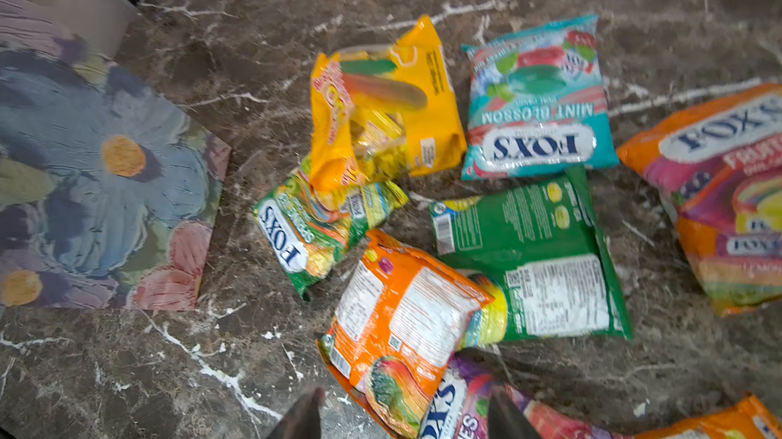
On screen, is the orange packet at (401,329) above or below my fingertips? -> above
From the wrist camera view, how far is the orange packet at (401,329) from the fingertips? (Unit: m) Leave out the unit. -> 0.155
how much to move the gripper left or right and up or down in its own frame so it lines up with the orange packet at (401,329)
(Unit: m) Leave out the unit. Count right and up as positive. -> [0.001, -0.088]
